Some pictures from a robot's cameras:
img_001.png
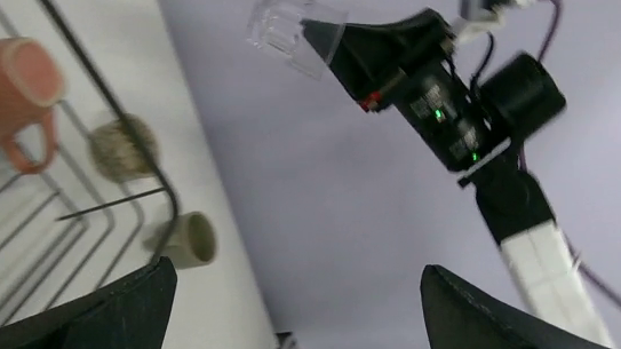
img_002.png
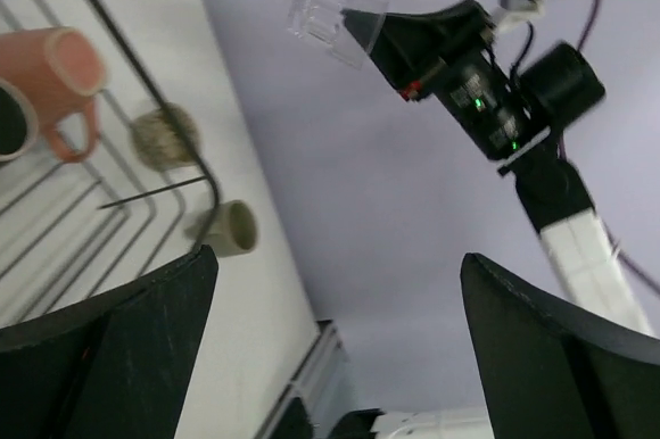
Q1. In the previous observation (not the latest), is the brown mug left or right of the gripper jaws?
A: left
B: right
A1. A

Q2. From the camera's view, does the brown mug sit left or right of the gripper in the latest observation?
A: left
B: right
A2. A

